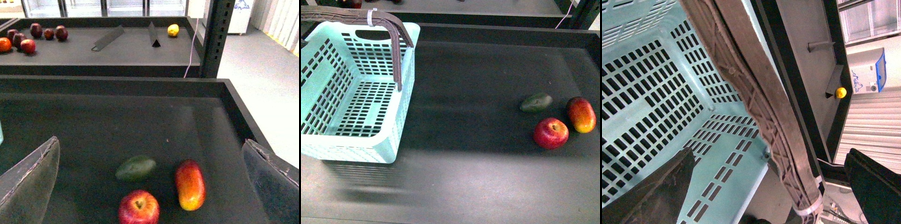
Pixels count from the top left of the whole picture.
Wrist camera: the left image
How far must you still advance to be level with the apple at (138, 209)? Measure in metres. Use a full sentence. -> The approach depth from the fingertips to the apple at (138, 209) is about 0.176 m.
